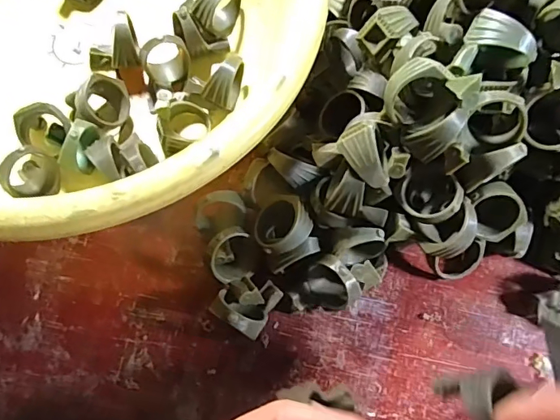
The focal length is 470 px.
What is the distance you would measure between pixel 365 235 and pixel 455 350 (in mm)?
75

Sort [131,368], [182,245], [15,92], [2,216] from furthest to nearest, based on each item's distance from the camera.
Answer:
[15,92] → [182,245] → [131,368] → [2,216]

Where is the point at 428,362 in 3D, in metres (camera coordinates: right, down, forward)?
(0.070, 0.072, 0.221)

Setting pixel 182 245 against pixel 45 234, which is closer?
pixel 45 234

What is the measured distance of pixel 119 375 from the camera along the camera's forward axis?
21.3cm

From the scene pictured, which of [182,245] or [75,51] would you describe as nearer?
[182,245]

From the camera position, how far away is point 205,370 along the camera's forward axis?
0.707ft

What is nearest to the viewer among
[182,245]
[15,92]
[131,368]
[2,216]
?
[2,216]

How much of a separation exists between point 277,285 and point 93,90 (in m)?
0.137

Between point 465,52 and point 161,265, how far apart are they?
0.167m

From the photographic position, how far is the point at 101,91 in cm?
24.5

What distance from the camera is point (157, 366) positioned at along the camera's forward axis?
0.707 feet

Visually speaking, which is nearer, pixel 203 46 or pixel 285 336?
pixel 285 336

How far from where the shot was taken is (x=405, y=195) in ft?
0.705

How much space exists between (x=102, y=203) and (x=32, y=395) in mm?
113

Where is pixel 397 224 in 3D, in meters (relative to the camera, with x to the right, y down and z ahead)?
(0.052, 0.007, 0.209)

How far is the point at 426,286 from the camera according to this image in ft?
0.769

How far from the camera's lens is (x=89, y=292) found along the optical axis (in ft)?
0.742

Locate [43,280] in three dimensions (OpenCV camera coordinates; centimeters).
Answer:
(-11.7, 3.5, 22.7)

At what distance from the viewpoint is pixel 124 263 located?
9.10 inches

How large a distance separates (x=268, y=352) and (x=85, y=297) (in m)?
0.093

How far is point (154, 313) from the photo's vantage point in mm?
224

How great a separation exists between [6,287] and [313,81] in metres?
0.182
